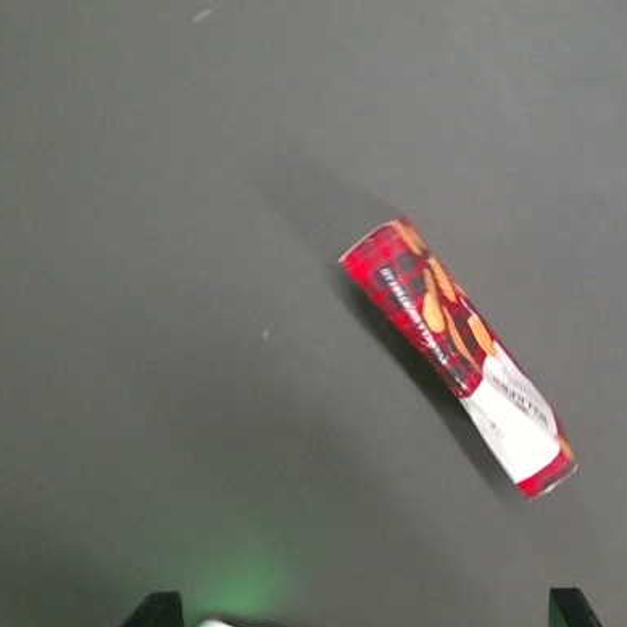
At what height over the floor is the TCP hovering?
36.8 centimeters

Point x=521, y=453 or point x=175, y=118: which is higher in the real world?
point x=521, y=453

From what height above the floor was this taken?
51.0 centimeters

